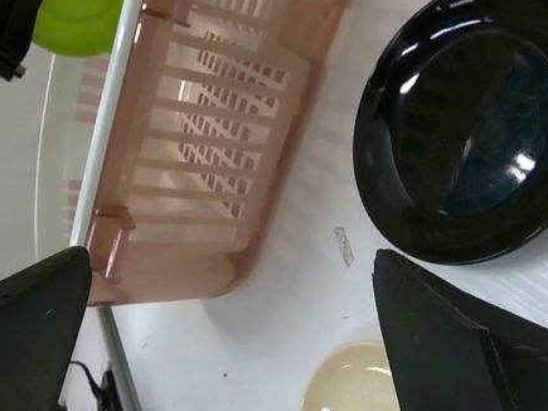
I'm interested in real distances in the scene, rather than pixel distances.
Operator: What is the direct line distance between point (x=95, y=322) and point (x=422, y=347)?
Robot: 87.3 centimeters.
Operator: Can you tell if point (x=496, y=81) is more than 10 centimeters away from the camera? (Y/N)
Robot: Y.
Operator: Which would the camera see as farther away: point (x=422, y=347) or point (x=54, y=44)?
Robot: Point (x=54, y=44).
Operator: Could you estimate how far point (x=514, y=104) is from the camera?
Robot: 24.6 centimeters.
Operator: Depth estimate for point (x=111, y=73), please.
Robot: 29.4 centimeters.
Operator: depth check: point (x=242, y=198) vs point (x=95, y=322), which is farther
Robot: Point (x=95, y=322).
